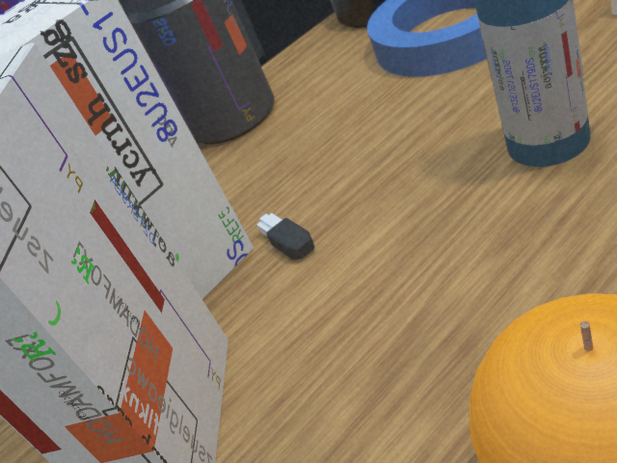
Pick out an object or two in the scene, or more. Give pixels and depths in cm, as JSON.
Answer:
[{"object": "plug", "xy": [286, 236], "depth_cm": 39.7}]

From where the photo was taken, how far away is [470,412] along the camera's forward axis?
0.748 ft

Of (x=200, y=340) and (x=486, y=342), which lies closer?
(x=486, y=342)

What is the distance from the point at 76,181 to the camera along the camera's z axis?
0.264 meters

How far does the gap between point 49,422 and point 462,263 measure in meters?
0.202

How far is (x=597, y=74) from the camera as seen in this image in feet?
1.403

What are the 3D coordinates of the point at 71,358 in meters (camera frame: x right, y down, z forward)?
(-0.077, 0.041, 0.230)

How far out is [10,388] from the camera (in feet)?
0.787

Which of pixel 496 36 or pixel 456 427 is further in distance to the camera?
pixel 496 36

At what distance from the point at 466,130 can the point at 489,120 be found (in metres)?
0.016

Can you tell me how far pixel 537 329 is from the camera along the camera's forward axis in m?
0.215

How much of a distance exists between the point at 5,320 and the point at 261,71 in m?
0.348

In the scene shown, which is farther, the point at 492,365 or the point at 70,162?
the point at 70,162

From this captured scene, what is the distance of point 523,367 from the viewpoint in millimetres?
208

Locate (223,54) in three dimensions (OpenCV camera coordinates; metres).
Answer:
(-0.059, -0.123, 0.490)

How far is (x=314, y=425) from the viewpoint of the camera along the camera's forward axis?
1.013 ft

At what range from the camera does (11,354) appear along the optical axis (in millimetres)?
229

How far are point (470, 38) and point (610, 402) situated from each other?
337 mm
